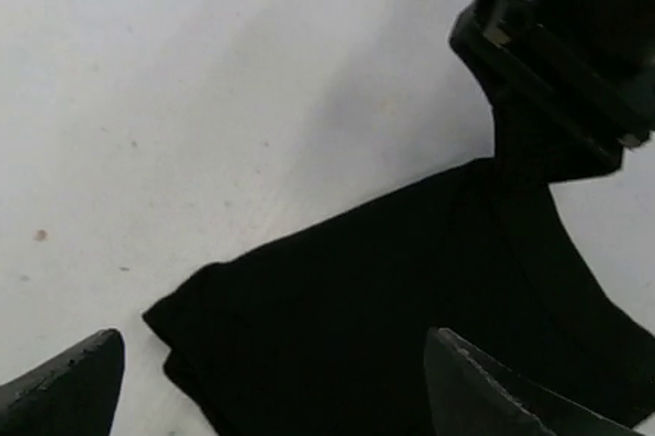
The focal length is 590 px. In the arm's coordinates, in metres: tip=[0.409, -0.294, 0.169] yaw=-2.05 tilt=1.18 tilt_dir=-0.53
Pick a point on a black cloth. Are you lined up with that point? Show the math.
Black cloth: pixel (294, 339)
Spot straight below the gripper: (250, 390)
Error right in the image ≈ 0.022 m
Error up in the image ≈ 0.026 m
Image right, in the arm's axes = (cos(yaw), sin(yaw)) = (cos(-2.05), sin(-2.05)) = (-0.461, -0.887)
Image up, in the arm's axes = (-sin(yaw), cos(yaw)) = (0.887, -0.461)
Move = error right · image right + error up · image up = 0.022 · (-0.461, -0.887) + 0.026 · (0.887, -0.461) = (0.013, -0.032) m
Target = tip + move = (0.409, -0.294) + (0.013, -0.032) = (0.422, -0.326) m
Distance to move = √(0.013² + (-0.032)²) = 0.035 m
Lined up (within 0.02 m)? 0.035 ≥ 0.02, so no
